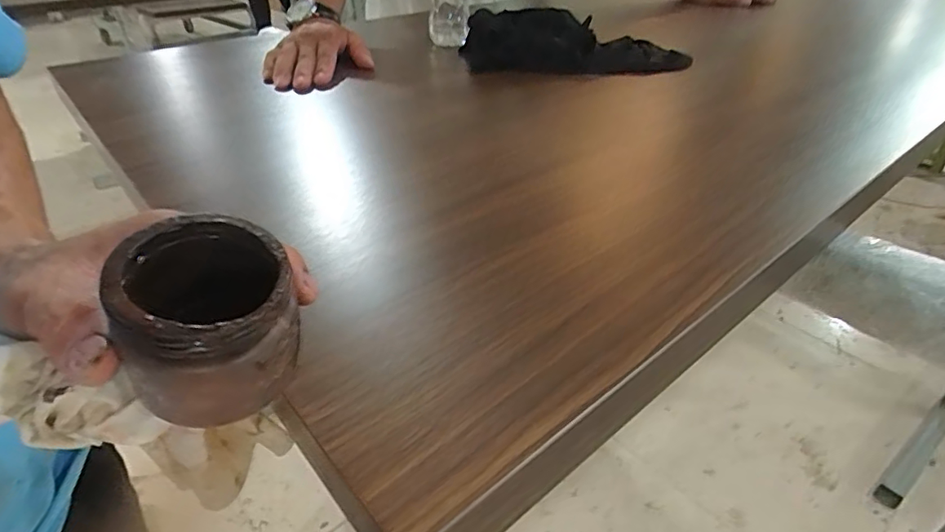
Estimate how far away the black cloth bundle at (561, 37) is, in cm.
72.5
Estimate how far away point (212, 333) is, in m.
0.157
